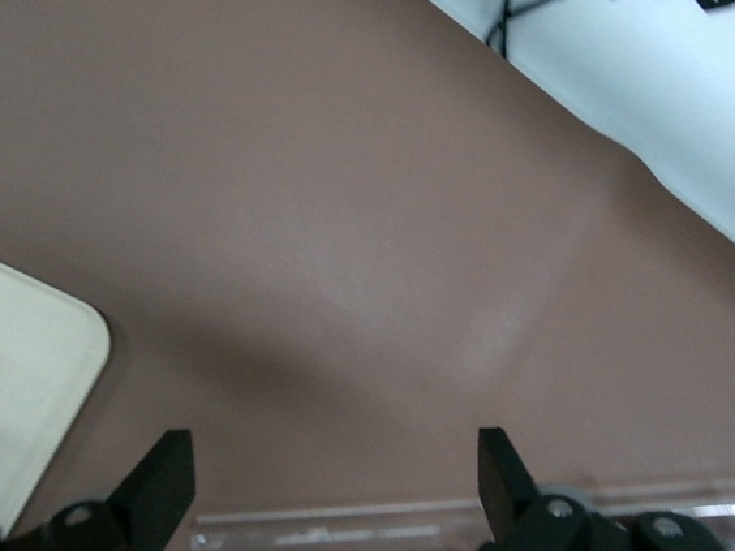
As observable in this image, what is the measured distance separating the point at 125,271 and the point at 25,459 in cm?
15.1

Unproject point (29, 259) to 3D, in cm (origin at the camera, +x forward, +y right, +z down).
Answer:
(37.1, -25.1, -1.2)

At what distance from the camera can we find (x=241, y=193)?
1.314 feet

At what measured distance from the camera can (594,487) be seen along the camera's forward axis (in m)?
0.45

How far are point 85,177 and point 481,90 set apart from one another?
33.4 centimetres

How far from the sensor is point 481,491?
0.445 ft

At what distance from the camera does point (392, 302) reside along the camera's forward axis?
0.42 m

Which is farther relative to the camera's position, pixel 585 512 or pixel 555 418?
pixel 555 418

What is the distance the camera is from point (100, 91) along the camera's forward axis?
1.254 feet

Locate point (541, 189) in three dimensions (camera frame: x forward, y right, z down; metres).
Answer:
(0.449, 0.157, -0.078)

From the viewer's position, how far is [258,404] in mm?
400

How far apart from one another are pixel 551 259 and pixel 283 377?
10.07 inches

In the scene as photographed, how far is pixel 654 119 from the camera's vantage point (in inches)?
18.05

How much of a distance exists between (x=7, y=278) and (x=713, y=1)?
65.3cm

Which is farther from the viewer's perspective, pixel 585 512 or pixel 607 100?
pixel 607 100

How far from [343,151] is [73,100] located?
0.689ft

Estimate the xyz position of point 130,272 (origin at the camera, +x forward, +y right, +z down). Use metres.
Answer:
(0.384, -0.181, -0.002)

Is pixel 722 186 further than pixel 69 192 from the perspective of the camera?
Yes

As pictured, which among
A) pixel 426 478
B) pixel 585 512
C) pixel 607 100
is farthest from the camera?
pixel 607 100

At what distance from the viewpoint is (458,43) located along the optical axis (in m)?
0.44

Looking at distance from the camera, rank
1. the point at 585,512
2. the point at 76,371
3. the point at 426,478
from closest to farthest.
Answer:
1. the point at 585,512
2. the point at 76,371
3. the point at 426,478

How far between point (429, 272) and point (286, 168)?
14.7 centimetres

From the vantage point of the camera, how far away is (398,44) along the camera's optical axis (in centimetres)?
42.7
